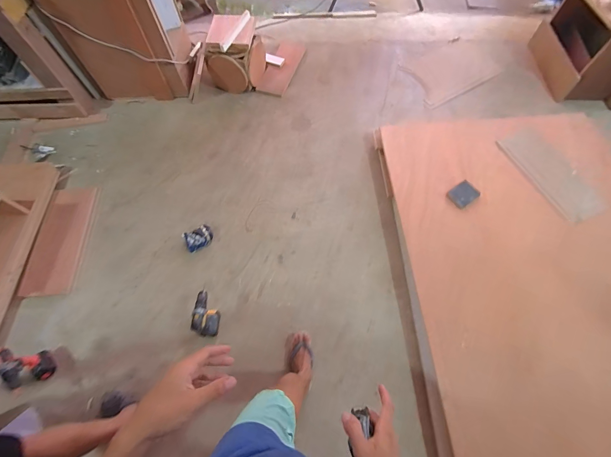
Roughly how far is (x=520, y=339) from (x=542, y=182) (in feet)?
2.95

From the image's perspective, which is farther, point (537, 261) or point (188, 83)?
point (188, 83)

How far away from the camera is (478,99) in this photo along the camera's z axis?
2.12 m

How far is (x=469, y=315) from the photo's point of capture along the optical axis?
1350 mm

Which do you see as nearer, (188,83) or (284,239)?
(284,239)

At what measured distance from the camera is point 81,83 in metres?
1.94

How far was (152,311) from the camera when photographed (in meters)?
1.52

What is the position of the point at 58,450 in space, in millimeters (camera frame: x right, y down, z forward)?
(-852, 767, 1049)

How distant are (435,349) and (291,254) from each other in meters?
0.79

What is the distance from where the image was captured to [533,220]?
5.129 ft

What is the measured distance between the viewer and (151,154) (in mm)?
1926

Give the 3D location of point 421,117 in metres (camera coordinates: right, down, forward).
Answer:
(0.764, -0.734, 2.012)

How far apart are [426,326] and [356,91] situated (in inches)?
62.04

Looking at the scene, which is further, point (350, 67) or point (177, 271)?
point (350, 67)

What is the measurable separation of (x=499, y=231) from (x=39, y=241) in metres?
2.44

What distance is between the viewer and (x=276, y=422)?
2.253ft

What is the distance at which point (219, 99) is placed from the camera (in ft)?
6.91

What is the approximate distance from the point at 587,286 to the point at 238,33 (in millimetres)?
2310

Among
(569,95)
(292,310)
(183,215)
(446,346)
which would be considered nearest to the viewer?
(446,346)

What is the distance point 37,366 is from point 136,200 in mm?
901

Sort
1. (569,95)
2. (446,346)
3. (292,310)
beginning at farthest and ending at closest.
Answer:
(569,95), (292,310), (446,346)

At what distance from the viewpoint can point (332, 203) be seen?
1.73 metres

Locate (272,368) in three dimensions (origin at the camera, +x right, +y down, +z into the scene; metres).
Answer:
(-0.148, 0.638, 1.386)
